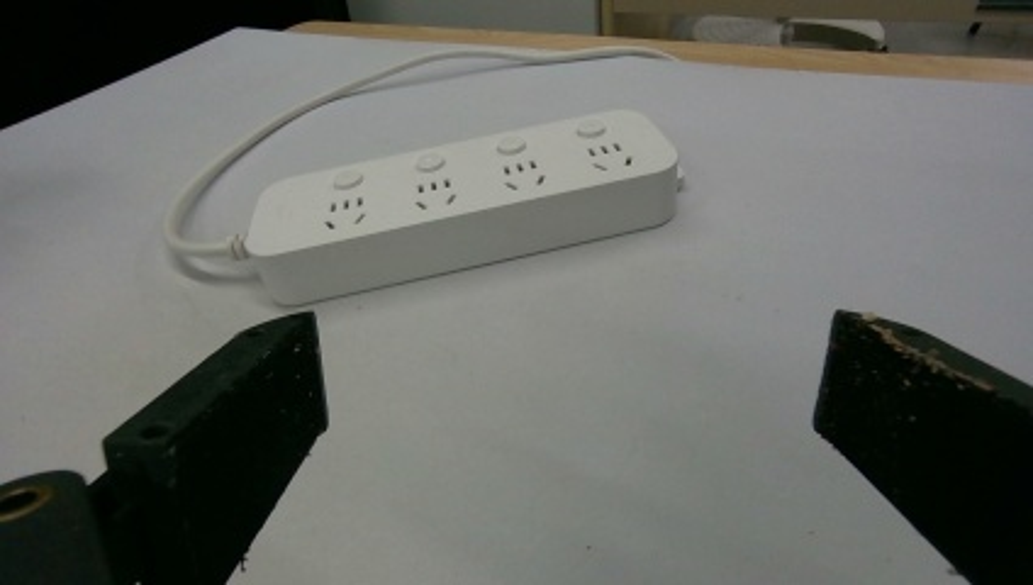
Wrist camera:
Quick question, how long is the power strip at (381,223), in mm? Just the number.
196
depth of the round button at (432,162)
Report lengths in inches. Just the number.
10.4
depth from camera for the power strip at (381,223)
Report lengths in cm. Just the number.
23.3
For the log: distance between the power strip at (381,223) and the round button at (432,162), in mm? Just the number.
50
